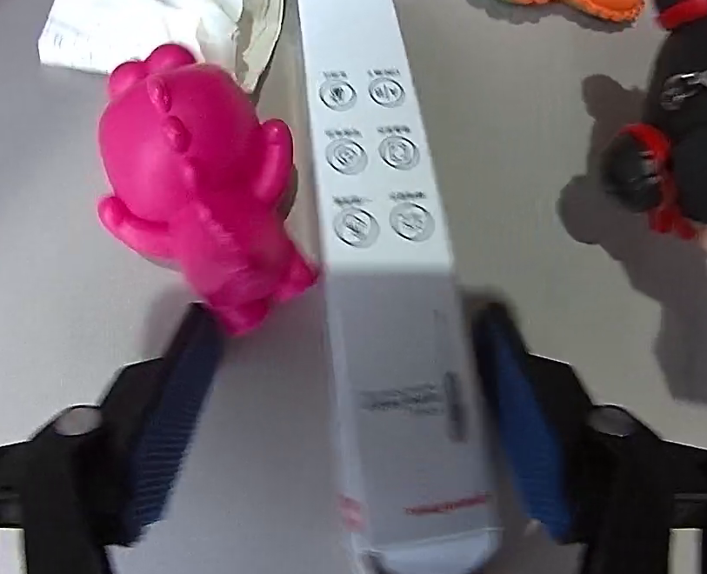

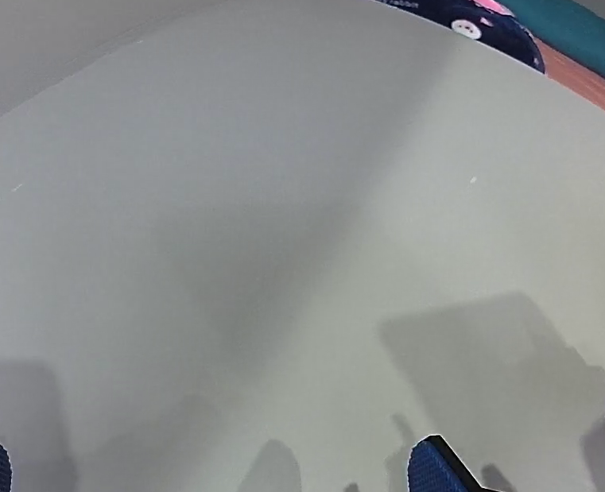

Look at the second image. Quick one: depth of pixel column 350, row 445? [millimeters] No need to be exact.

Approx. 162 mm.

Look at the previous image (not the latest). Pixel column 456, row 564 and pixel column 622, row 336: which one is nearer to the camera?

Pixel column 456, row 564.

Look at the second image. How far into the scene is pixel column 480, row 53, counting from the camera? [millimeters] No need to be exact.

Approx. 497 mm.

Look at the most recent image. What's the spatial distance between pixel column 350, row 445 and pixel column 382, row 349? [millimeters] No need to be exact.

Approx. 45 mm.

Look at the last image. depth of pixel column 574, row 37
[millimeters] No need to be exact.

Approx. 1675 mm.

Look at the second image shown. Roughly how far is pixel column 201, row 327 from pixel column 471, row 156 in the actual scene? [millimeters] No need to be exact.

Approx. 226 mm.

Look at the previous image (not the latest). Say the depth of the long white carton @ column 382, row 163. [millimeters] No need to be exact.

Approx. 112 mm.

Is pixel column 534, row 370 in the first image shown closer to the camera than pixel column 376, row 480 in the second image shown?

Yes.

